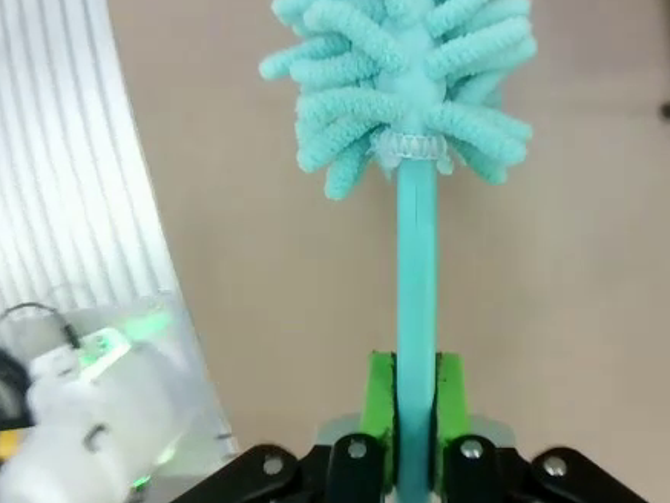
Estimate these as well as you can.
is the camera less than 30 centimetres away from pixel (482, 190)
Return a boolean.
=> false
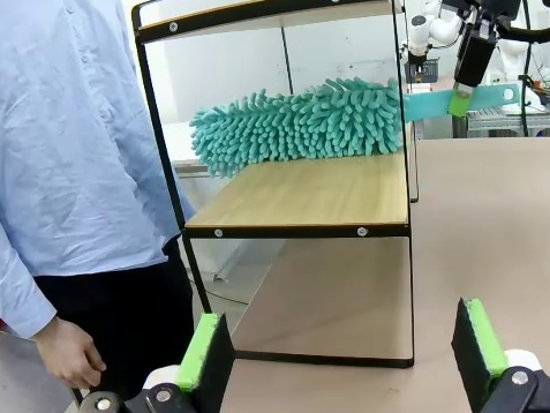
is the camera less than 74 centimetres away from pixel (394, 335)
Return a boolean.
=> true
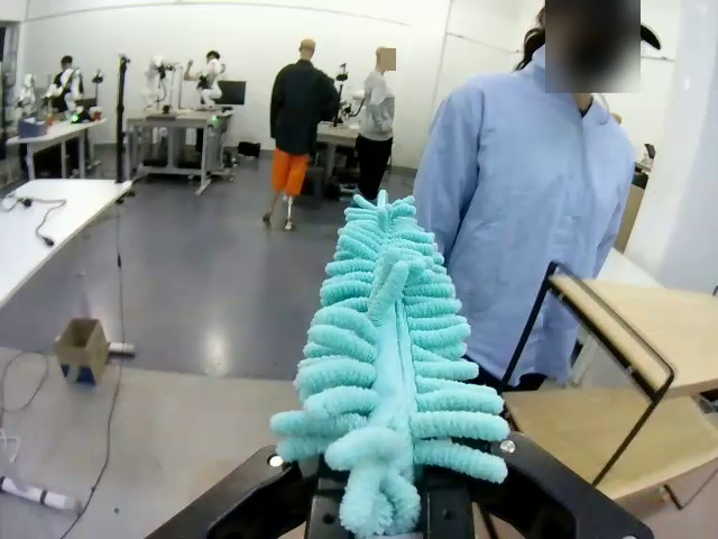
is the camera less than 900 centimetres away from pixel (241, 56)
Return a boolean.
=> true
